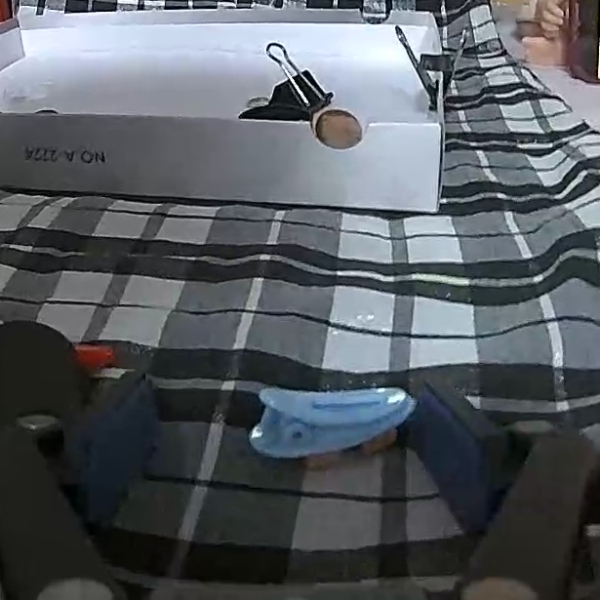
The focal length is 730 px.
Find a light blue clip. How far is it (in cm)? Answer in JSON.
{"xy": [300, 422], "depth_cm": 15.7}
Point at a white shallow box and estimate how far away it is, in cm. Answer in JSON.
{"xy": [149, 93], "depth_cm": 41.2}
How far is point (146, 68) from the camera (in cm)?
46.3
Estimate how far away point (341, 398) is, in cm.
16.2
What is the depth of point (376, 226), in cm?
26.7
